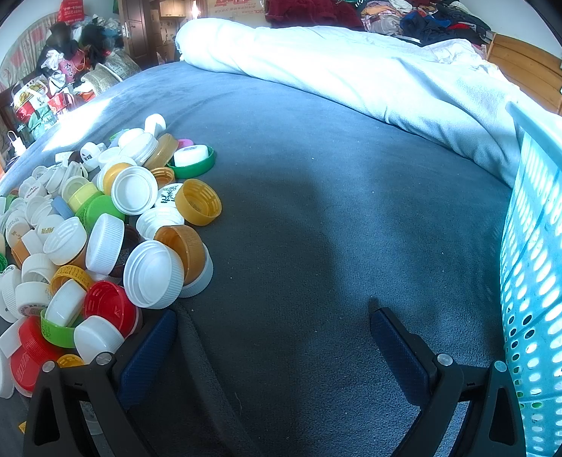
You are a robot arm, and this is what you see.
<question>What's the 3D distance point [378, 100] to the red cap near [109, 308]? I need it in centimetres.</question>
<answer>Around 38.2 cm</answer>
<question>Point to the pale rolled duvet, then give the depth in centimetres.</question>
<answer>[353, 79], 31.5 cm</answer>
